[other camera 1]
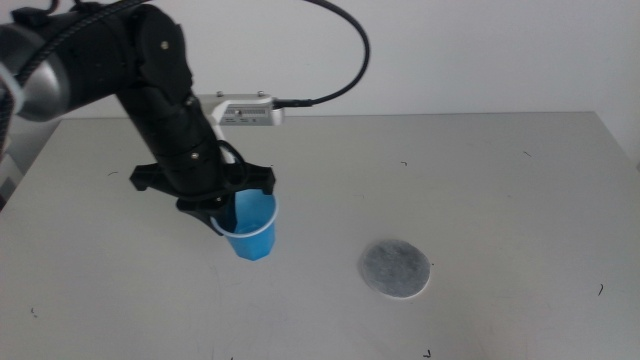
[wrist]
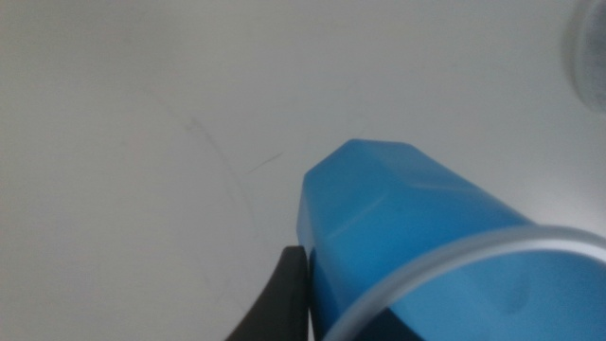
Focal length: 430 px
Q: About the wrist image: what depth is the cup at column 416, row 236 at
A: 18.4 cm
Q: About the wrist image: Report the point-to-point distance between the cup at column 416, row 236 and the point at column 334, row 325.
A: 10.5 cm
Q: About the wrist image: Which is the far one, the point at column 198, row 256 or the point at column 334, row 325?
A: The point at column 198, row 256
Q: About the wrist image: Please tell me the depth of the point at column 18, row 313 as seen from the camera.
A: 22.8 cm
